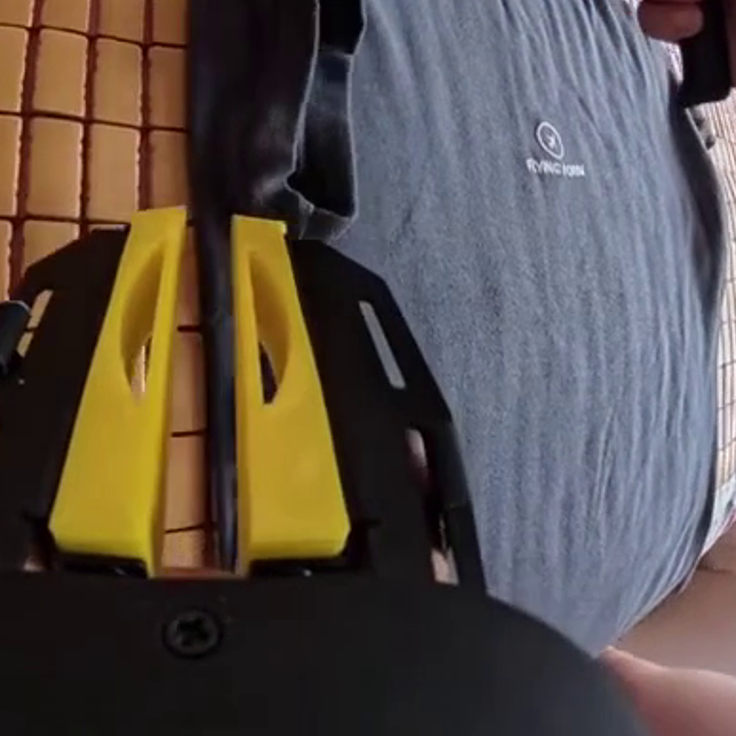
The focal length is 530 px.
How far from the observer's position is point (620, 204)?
1.393 feet

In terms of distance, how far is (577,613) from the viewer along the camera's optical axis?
413 mm

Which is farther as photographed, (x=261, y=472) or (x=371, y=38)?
(x=371, y=38)

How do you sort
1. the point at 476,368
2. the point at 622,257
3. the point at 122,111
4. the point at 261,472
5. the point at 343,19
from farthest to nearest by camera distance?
the point at 622,257 → the point at 476,368 → the point at 343,19 → the point at 122,111 → the point at 261,472

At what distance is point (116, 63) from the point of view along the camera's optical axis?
191 mm

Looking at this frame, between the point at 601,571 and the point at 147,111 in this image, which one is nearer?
the point at 147,111

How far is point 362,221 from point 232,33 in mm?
116

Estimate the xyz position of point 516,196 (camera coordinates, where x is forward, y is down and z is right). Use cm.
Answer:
(34.4, -10.7, 10.2)

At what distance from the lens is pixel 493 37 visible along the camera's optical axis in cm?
33.9

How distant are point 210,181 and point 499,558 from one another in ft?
0.931

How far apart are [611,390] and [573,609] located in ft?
0.555

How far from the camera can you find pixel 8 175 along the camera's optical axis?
167 mm

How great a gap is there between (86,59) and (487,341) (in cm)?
26.6

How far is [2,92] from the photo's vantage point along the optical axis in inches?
6.34

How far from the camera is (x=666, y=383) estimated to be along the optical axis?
46.5 cm

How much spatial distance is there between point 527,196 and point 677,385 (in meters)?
0.258

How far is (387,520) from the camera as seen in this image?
7.4 centimetres

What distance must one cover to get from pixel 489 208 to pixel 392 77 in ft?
0.332

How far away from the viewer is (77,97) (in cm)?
18.1

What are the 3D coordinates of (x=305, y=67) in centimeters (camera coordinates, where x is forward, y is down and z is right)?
(22.2, -13.8, -2.4)

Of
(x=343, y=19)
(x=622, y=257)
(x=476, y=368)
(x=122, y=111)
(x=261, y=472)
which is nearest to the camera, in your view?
(x=261, y=472)

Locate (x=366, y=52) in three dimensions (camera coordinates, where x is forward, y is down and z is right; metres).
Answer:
(0.269, -0.174, 0.007)

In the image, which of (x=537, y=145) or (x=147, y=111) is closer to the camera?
(x=147, y=111)
